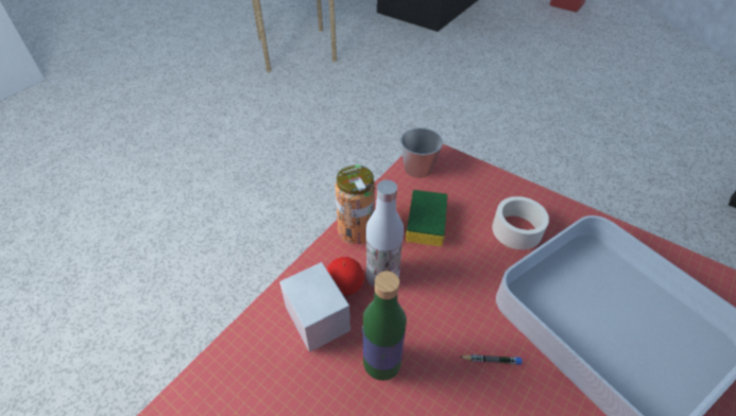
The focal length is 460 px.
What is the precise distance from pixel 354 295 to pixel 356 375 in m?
0.14

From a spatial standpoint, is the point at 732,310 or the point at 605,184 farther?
the point at 605,184

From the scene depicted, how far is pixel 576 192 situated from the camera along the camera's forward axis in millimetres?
1951

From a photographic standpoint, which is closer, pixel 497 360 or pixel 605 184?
pixel 497 360

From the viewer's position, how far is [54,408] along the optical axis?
53.04 inches

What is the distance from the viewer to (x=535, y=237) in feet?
2.88

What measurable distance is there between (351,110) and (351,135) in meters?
0.19

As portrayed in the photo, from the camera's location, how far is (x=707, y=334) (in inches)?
30.96

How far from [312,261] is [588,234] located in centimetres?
53.0

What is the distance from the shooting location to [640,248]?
84.2 centimetres

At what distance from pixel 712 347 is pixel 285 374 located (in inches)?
26.65

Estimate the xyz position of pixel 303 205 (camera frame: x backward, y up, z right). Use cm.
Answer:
(-189.3, 1.3, -26.8)

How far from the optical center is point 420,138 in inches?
40.66

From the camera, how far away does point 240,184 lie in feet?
6.47

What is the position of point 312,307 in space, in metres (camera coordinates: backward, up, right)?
(-0.719, -0.152, -0.087)

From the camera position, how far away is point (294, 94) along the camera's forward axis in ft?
7.93

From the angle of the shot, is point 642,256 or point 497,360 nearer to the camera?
point 497,360
